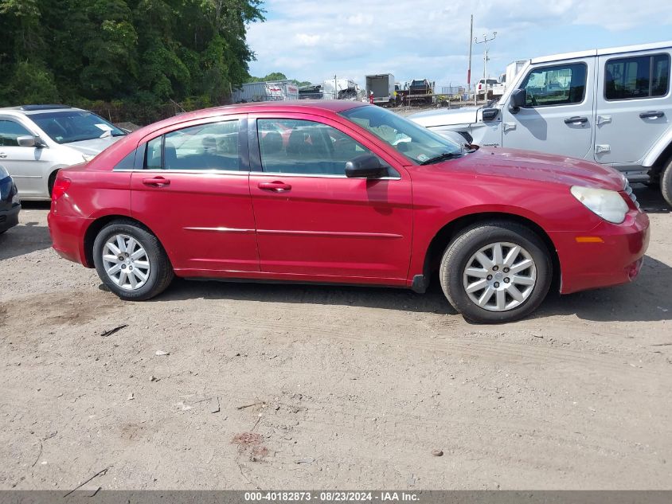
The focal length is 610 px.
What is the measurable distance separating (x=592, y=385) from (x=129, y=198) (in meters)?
3.87

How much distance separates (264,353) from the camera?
434 cm

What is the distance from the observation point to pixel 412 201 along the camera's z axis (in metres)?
4.50

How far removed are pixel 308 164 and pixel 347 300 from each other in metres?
1.22

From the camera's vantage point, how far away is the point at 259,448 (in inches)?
128

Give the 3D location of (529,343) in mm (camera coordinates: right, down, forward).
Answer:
(1327, 629, 4208)

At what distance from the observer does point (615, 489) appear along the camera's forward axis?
2772mm

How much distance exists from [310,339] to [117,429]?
1.51 m

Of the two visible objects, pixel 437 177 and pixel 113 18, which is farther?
pixel 113 18

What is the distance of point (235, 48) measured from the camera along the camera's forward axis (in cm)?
5609

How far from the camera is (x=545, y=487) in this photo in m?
2.82

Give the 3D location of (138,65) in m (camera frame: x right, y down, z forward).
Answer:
(-12.38, -11.66, 38.30)

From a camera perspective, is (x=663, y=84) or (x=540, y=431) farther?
(x=663, y=84)

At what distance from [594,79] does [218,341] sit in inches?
237

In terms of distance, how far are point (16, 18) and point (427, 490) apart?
3489 cm

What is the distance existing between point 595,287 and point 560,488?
1.96 metres

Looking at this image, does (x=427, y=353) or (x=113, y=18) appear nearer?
(x=427, y=353)

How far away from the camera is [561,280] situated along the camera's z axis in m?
4.38

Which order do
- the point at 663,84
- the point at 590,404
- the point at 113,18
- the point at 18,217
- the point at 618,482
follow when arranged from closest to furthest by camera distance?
the point at 618,482
the point at 590,404
the point at 663,84
the point at 18,217
the point at 113,18

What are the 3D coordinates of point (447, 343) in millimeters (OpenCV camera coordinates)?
(787, 644, 4309)

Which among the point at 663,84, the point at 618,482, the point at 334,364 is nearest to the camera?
the point at 618,482

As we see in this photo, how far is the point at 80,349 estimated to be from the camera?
4.64 metres

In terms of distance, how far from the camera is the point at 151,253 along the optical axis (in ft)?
17.4
